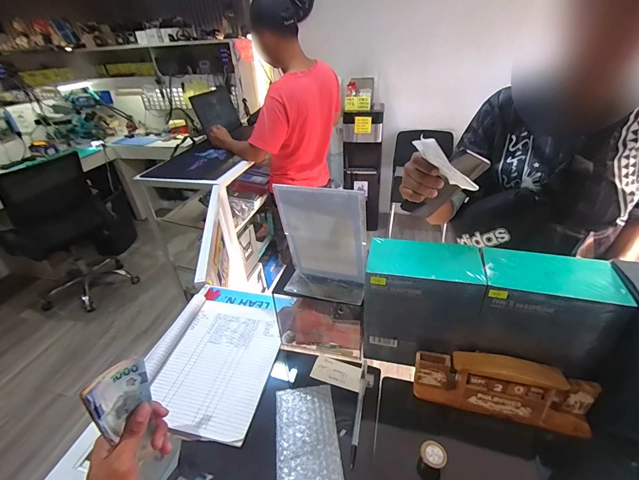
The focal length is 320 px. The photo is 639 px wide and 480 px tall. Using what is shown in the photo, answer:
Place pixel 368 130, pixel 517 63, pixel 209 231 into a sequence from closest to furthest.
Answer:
pixel 517 63 → pixel 209 231 → pixel 368 130

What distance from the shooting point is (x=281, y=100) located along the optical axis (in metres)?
1.292

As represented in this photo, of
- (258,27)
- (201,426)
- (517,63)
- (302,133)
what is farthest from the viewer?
(302,133)

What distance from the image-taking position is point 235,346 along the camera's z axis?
23.10 inches

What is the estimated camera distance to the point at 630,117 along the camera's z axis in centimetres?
63.9

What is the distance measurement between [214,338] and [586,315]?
58.2cm

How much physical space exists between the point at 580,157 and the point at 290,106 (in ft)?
3.324

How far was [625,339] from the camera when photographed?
1.277 ft

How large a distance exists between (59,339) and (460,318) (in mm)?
2532

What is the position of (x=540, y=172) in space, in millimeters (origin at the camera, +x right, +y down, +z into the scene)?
(477, -147, 684)

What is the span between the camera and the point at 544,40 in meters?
0.601

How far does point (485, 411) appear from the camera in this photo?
1.527ft

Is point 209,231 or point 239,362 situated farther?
point 209,231

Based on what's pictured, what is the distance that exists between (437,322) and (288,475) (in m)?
0.292

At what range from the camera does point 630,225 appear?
76.4 cm

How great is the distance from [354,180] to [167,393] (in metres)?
2.361

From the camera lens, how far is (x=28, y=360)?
6.537 ft

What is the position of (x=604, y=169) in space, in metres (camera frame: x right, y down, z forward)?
(0.584, -0.145, 0.648)

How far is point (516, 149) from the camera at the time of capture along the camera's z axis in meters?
0.712

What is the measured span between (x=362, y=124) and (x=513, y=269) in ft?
6.682

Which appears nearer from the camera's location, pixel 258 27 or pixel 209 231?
pixel 209 231

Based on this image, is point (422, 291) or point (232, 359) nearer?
point (422, 291)

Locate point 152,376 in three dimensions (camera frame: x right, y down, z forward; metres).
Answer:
(-0.279, 0.229, 0.534)
